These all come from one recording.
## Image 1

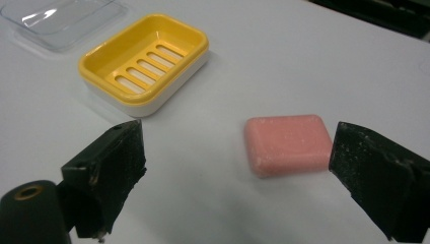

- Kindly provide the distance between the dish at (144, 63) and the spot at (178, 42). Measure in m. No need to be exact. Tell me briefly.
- About 0.05 metres.
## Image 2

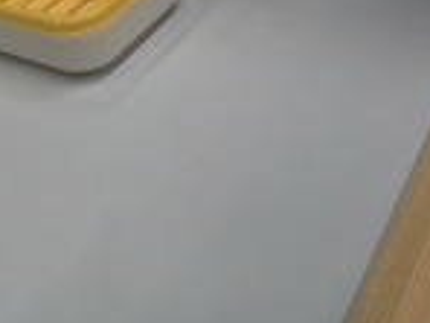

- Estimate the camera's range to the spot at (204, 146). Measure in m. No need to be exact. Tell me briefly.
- It's roughly 0.27 metres from the lens.
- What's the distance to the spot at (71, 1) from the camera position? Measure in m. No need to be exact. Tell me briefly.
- It's 0.34 metres away.
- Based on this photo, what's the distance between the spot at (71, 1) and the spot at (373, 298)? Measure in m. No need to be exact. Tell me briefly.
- Somewhere around 0.22 metres.
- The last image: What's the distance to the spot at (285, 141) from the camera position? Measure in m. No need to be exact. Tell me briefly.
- Estimated at 0.27 metres.
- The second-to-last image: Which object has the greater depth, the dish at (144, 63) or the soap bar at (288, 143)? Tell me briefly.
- The dish, by depth.
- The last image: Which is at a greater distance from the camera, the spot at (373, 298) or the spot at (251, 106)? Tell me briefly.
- The spot at (251, 106) is the more distant one.
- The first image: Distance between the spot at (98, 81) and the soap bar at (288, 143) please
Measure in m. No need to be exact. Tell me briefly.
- 0.19 metres or so.
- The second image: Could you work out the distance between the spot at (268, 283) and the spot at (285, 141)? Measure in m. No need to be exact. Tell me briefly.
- About 0.07 metres.
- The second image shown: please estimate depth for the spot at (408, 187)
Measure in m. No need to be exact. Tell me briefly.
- About 0.25 metres.
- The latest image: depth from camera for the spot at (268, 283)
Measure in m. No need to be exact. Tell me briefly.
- Its depth is about 0.22 metres.
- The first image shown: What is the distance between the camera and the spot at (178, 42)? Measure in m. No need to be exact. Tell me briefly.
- It's about 0.28 metres away.
